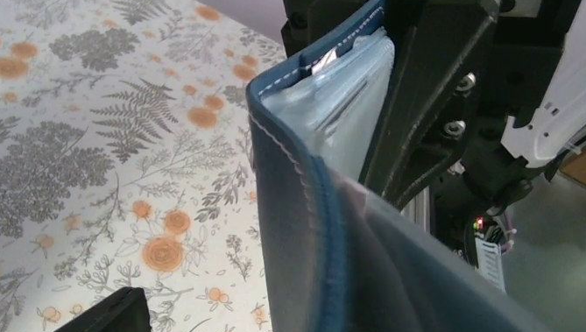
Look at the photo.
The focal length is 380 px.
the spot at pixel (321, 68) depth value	8.8 centimetres
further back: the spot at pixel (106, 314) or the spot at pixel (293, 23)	the spot at pixel (293, 23)
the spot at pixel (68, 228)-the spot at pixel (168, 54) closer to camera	the spot at pixel (68, 228)
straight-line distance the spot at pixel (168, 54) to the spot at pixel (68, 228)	33.0 centimetres
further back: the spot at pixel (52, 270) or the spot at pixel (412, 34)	the spot at pixel (52, 270)
